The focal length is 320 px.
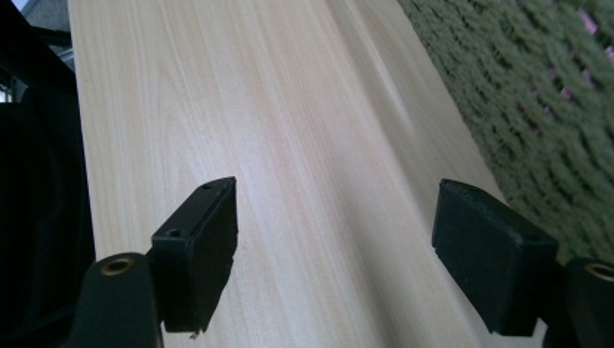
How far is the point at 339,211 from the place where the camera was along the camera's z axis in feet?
0.59

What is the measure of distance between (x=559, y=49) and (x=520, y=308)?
0.09 meters

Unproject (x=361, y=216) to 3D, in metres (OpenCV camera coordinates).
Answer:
(0.030, 0.024, 0.178)

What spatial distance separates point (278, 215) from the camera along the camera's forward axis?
0.19 meters

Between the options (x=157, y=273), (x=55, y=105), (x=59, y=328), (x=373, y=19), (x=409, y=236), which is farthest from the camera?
(x=55, y=105)

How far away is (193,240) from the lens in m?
0.07

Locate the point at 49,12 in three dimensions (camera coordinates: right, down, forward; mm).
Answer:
(-1071, -671, 1320)

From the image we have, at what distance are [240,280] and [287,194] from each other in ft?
0.18

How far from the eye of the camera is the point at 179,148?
21.1cm

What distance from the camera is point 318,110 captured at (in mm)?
202

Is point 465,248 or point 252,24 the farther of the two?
point 252,24

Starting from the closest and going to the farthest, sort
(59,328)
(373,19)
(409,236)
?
(409,236), (373,19), (59,328)

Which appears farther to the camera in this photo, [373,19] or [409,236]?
[373,19]

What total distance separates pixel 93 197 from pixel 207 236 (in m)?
0.18

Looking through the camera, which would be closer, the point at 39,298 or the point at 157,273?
the point at 157,273

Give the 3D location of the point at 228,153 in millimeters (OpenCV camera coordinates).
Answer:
(-50, -13, 204)

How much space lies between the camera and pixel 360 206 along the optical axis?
7.08 inches

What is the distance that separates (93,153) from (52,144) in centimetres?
13.8

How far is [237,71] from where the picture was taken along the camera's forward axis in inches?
8.70

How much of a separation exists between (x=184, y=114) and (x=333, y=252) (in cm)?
13.6

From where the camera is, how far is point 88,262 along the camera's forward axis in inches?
11.47

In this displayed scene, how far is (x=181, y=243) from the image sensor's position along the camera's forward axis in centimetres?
6.7

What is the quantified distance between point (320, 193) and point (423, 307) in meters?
0.08
